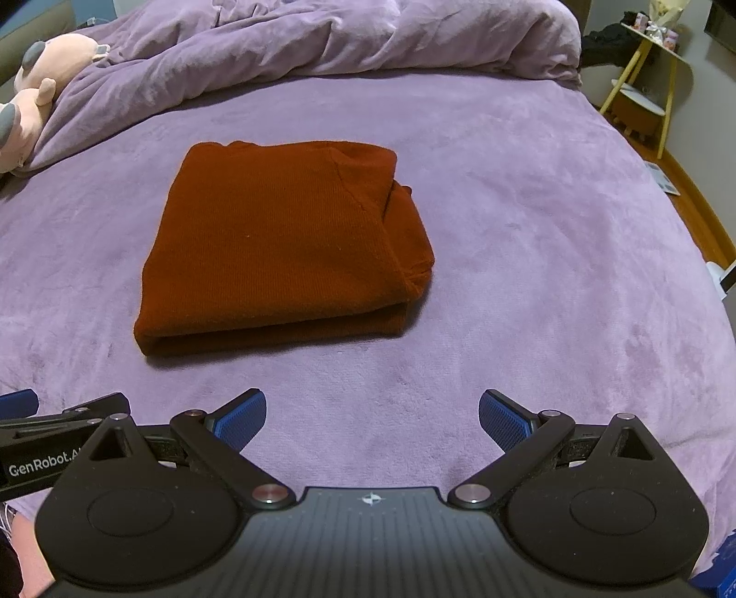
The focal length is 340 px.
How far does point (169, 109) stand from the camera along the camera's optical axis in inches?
20.39

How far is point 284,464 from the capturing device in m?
0.20

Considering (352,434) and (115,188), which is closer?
(352,434)

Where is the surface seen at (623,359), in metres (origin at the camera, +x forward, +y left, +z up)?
(0.224, -0.207, -0.038)

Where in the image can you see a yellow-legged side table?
(642, 100)

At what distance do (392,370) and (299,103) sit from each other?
46.3cm

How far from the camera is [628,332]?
23.7cm

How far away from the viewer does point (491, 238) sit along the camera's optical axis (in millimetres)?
302

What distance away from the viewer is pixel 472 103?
1.498 feet

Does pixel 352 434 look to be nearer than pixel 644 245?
Yes

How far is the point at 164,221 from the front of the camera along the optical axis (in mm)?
264

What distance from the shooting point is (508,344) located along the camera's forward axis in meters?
0.24

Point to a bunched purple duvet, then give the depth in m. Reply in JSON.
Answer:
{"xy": [321, 41], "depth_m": 0.475}

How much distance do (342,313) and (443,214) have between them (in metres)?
0.16

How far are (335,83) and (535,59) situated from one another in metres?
0.41

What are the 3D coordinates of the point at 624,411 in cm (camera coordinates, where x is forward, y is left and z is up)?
(20.3, -19.4, -7.6)

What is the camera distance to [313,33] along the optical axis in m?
0.46

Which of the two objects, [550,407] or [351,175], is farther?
[351,175]

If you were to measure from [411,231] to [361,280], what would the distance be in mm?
69
